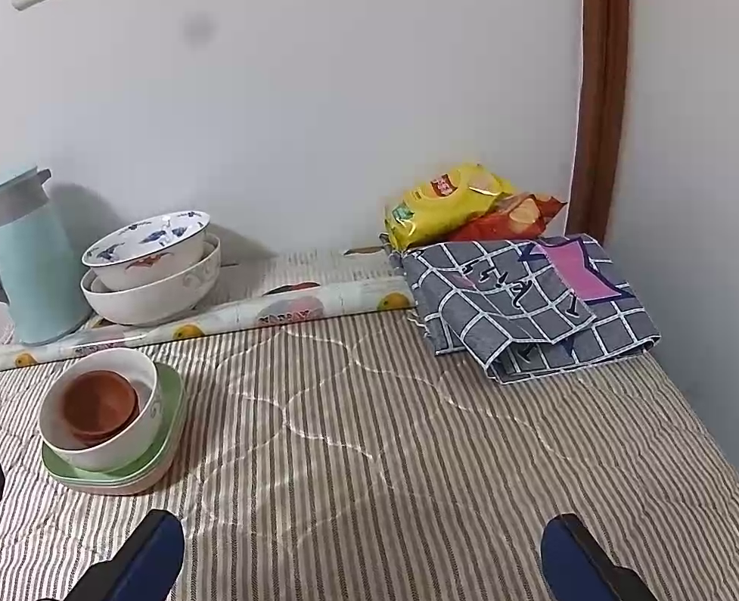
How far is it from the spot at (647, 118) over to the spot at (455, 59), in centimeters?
about 29.6 centimetres
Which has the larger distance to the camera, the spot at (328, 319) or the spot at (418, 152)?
the spot at (418, 152)
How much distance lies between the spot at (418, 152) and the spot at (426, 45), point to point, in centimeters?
about 16.8 centimetres
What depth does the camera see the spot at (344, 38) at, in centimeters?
about 58.2 centimetres
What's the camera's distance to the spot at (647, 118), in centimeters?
about 57.3 centimetres
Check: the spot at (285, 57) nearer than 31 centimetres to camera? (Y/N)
N
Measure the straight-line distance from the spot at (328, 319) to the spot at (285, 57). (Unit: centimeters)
about 37.1 centimetres
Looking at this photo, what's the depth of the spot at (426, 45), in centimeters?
about 60.3 centimetres
